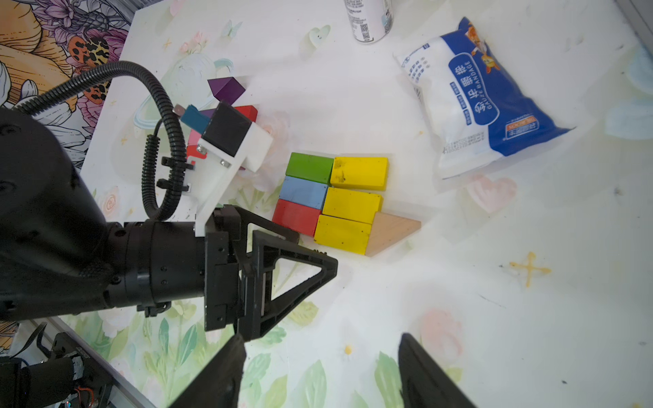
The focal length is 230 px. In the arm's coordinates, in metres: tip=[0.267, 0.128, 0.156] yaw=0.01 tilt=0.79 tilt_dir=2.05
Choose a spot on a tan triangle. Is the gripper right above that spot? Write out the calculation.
Tan triangle: pixel (391, 227)
Spot straight below the gripper: (383, 300)
Offset right in the picture: about 0.014 m
Offset up in the picture: about 0.066 m
Picture right, in the arm's axes = (cos(yaw), sin(yaw)) = (cos(0.01), sin(0.01)) = (1.000, 0.010)
Picture up, in the arm's axes = (-sin(yaw), cos(yaw)) = (-0.010, 1.000)
Move = offset right * picture right + offset up * picture up = 0.014 * (1.000, 0.010) + 0.066 * (-0.010, 1.000) = (0.013, 0.066) m
Target = tip + move = (0.267, 0.128) + (0.013, 0.066) = (0.280, 0.194) m
Distance to move = sqrt(0.013^2 + 0.066^2) = 0.067 m
Lined up (within 0.02 m)? 0.067 >= 0.02, so no
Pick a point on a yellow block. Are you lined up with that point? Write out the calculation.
Yellow block: pixel (361, 173)
Spot straight below the gripper: (383, 300)
Offset right in the picture: about -0.015 m
Offset up in the picture: about 0.122 m
Picture right, in the arm's axes = (cos(yaw), sin(yaw)) = (cos(0.01), sin(0.01)) = (1.000, 0.010)
Picture up, in the arm's axes = (-sin(yaw), cos(yaw)) = (-0.010, 1.000)
Move = offset right * picture right + offset up * picture up = -0.015 * (1.000, 0.010) + 0.122 * (-0.010, 1.000) = (-0.016, 0.122) m
Target = tip + move = (0.267, 0.128) + (-0.016, 0.122) = (0.251, 0.250) m
Distance to move = sqrt((-0.016)^2 + 0.122^2) = 0.123 m
Lined up (within 0.02 m)? 0.123 >= 0.02, so no
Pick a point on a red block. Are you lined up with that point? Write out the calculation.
Red block: pixel (298, 217)
Spot straight below the gripper: (383, 300)
Offset right in the picture: about -0.091 m
Offset up in the picture: about 0.082 m
Picture right, in the arm's axes = (cos(yaw), sin(yaw)) = (cos(0.01), sin(0.01)) = (1.000, 0.010)
Picture up, in the arm's axes = (-sin(yaw), cos(yaw)) = (-0.010, 1.000)
Move = offset right * picture right + offset up * picture up = -0.091 * (1.000, 0.010) + 0.082 * (-0.010, 1.000) = (-0.092, 0.081) m
Target = tip + move = (0.267, 0.128) + (-0.092, 0.081) = (0.175, 0.209) m
Distance to move = sqrt((-0.092)^2 + 0.081^2) = 0.123 m
Lined up (within 0.02 m)? 0.123 >= 0.02, so no
